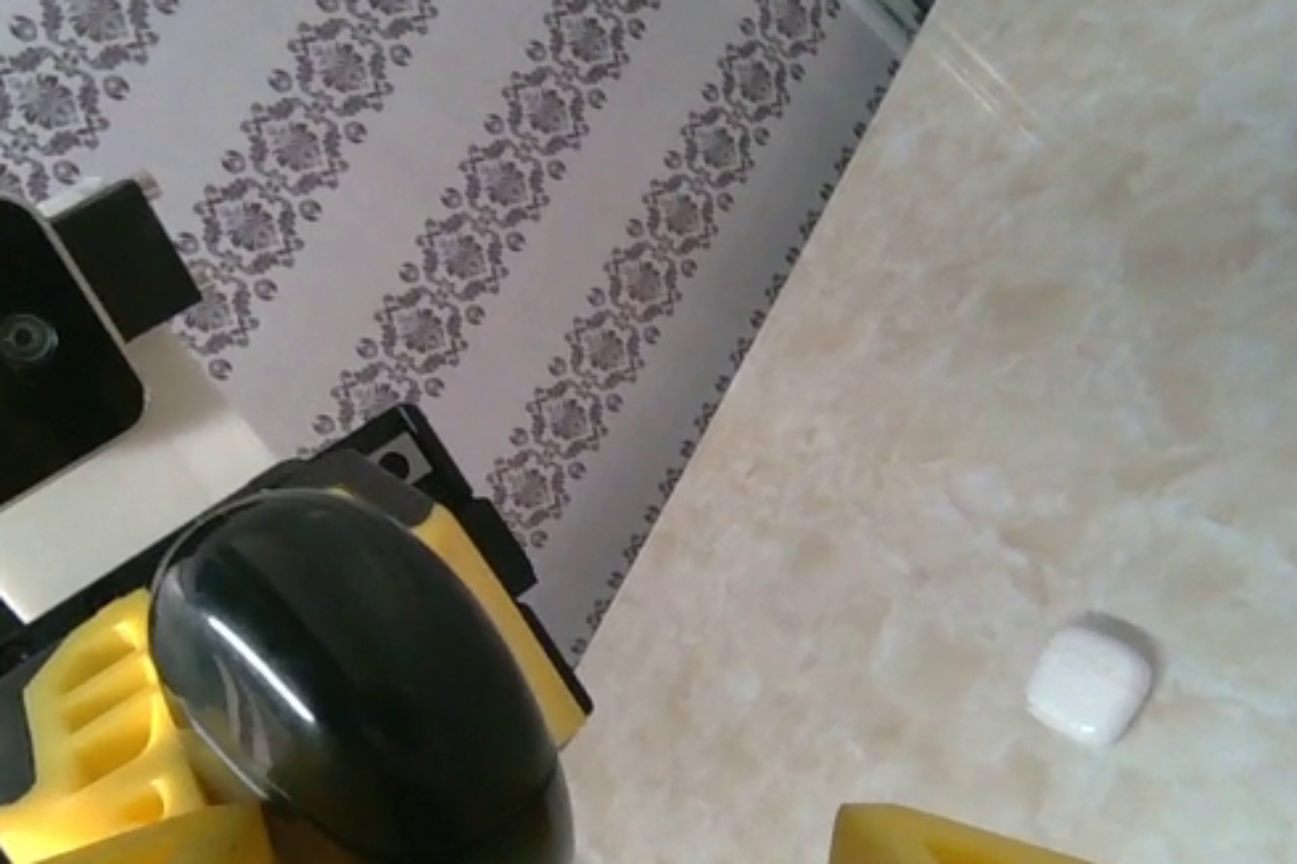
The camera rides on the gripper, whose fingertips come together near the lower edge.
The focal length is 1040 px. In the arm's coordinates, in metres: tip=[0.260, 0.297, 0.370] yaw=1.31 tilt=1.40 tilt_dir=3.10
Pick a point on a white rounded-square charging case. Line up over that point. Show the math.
White rounded-square charging case: pixel (1092, 680)
Going straight down, the gripper lands at: (551, 855)
Offset right in the picture ~ -0.058 m (measured parallel to the ground, though from here the point appears right of the landing spot)
Offset up in the picture ~ 0.207 m
Picture right, in the arm's axes = (cos(yaw), sin(yaw)) = (cos(1.31), sin(1.31)) = (0.258, 0.966)
Picture up, in the arm's axes = (-sin(yaw), cos(yaw)) = (-0.966, 0.258)
Move = offset right * picture right + offset up * picture up = -0.058 * (0.258, 0.966) + 0.207 * (-0.966, 0.258) = (-0.215, -0.003) m
New position = tip + move = (0.260, 0.297) + (-0.215, -0.003) = (0.045, 0.294) m
Distance to move = sqrt((-0.215)**2 + (-0.003)**2) = 0.215 m
Already lined up (within 0.02 m)? 0.215 >= 0.02, so no
